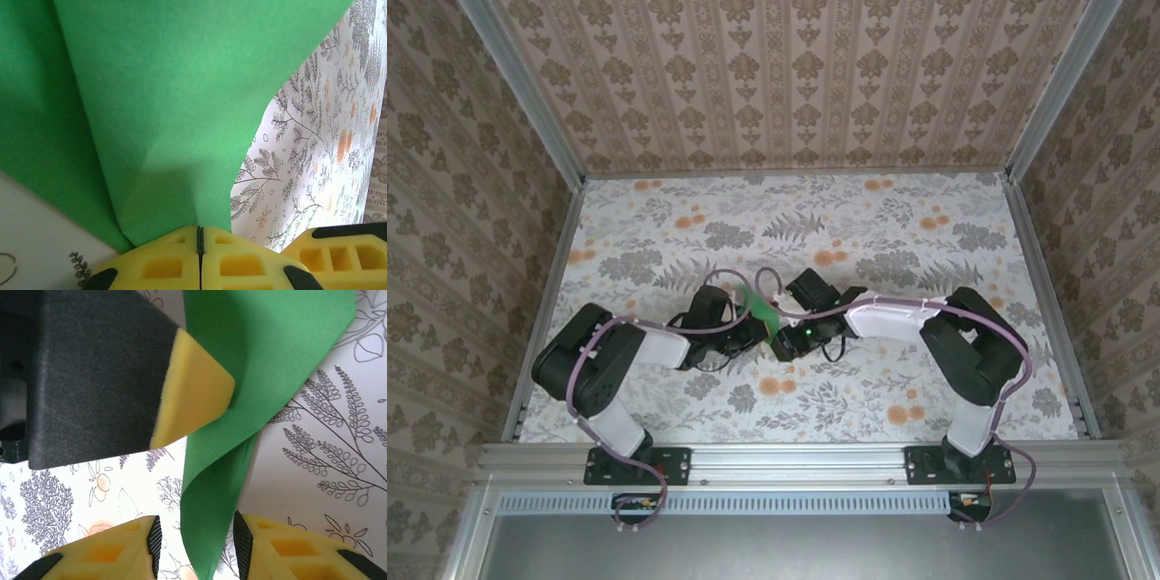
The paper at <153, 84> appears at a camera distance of 0.064 m.
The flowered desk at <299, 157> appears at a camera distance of 0.184 m.
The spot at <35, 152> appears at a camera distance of 0.054 m.
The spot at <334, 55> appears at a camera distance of 0.217 m.
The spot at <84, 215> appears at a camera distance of 0.065 m.
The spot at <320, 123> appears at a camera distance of 0.211 m.
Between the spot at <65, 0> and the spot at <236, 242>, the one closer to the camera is the spot at <65, 0>.
